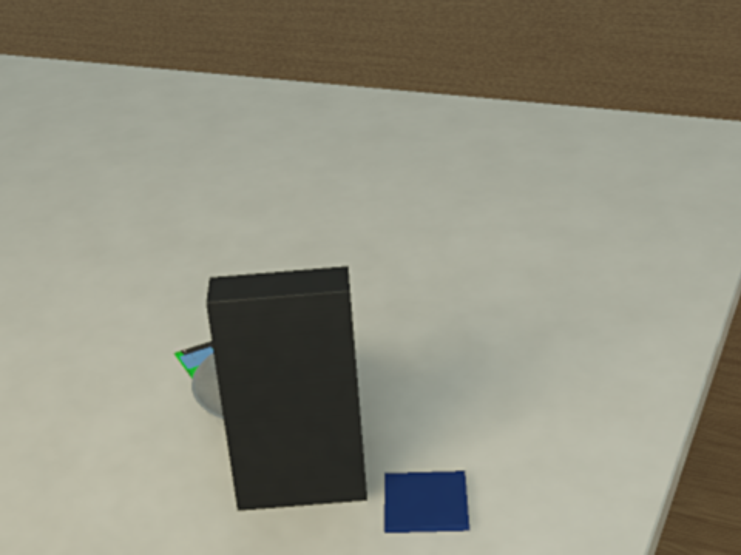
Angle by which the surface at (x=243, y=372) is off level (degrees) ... 90 degrees
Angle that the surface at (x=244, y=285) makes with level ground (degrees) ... 0 degrees
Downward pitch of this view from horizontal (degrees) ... 29 degrees
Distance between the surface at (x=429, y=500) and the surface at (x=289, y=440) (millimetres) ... 122 millimetres
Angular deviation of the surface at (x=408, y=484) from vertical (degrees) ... 90 degrees
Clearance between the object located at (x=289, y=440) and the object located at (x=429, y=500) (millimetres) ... 13 millimetres
